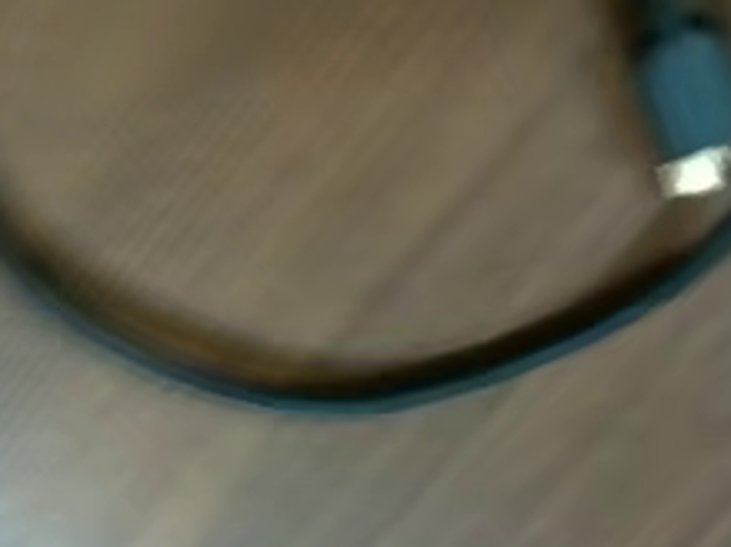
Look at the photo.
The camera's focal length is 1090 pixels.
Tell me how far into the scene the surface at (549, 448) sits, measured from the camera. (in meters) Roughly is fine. 0.20
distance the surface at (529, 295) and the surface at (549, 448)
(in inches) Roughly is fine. 1
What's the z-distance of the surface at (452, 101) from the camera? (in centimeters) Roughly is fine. 19
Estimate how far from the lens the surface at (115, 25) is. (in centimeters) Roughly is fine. 18
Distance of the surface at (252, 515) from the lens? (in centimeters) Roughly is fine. 20
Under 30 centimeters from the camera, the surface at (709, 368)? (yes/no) Yes
